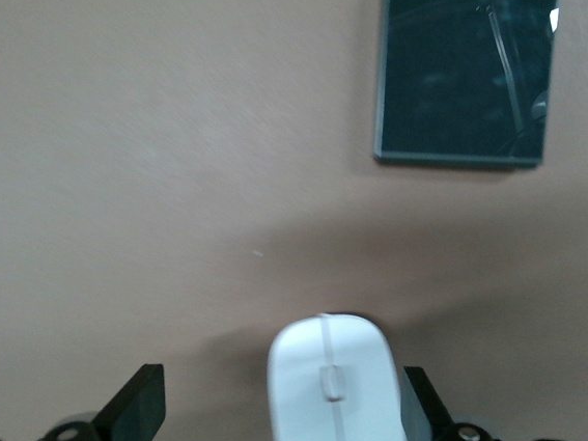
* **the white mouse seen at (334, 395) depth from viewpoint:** 181 millimetres
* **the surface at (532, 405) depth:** 196 millimetres
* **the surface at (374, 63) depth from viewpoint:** 184 millimetres
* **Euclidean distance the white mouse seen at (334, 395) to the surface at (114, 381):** 111 millimetres
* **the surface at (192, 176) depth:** 192 millimetres
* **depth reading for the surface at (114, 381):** 204 millimetres
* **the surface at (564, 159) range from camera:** 184 millimetres
